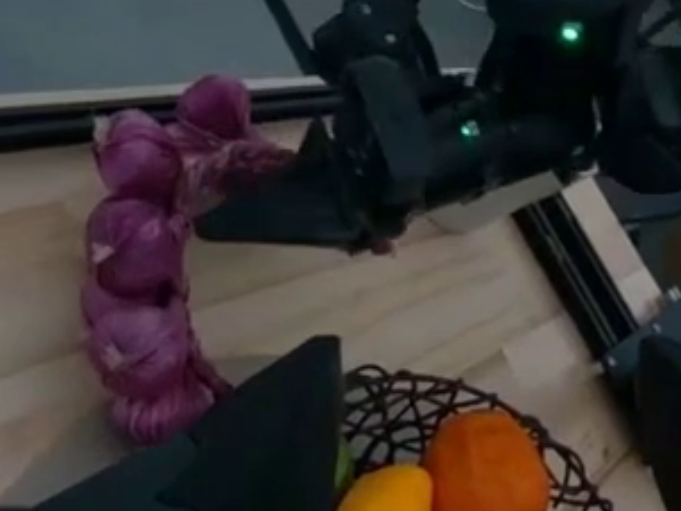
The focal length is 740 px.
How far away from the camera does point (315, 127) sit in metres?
0.363

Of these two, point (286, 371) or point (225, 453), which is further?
point (286, 371)

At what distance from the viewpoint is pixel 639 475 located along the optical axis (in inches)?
25.65

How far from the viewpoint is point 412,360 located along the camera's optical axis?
565 mm

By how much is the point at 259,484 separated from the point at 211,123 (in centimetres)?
39.4

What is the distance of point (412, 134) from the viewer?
29.7 centimetres

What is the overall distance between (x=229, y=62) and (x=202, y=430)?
1.880 metres

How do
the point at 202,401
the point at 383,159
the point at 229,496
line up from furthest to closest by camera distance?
1. the point at 202,401
2. the point at 383,159
3. the point at 229,496

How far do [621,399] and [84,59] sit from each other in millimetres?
1370

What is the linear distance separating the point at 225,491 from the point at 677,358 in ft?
0.198

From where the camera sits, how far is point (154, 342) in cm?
38.8

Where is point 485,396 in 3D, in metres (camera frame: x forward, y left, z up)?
(0.435, -0.088, -0.085)

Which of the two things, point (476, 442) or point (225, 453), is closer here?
point (225, 453)

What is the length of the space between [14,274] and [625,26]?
348 mm

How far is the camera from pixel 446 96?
0.339 meters

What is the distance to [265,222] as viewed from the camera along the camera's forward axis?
356 millimetres

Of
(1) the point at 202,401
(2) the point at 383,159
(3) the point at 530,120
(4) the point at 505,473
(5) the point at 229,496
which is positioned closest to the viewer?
(5) the point at 229,496

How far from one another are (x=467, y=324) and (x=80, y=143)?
329 mm

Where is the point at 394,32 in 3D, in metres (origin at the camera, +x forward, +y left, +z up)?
(0.353, -0.027, 0.108)

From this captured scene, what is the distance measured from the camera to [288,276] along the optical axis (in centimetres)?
53.7

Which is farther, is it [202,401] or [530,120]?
[202,401]

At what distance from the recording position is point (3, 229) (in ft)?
1.446

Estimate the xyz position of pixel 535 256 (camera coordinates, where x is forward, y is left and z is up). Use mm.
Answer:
(717, -195, -1)
